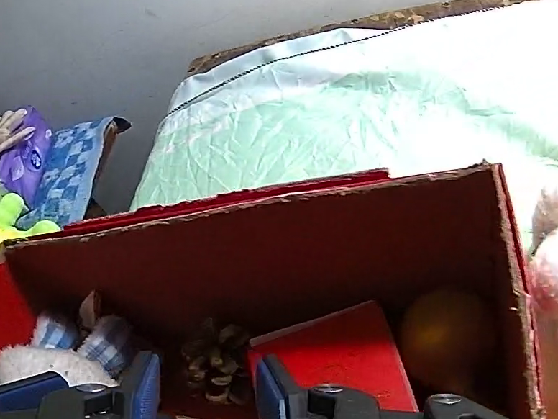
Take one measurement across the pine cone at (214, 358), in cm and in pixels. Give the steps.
Actual size ≈ 5.1 cm
Edge pixels: (214, 402), (215, 319)
Apparent size = √((215 − 214)² + (402 − 319)²) = 83 px
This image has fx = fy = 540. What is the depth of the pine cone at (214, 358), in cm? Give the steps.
Depth = focal length × actual size / apparent size = 540 × 5.1 / 83 = 33.2 cm
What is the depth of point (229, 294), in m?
0.31
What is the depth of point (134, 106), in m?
0.77
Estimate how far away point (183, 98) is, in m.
0.62
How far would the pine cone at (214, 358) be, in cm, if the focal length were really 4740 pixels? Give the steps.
Depth = focal length × actual size / apparent size = 4740 × 5.1 / 83 = 291.3 cm
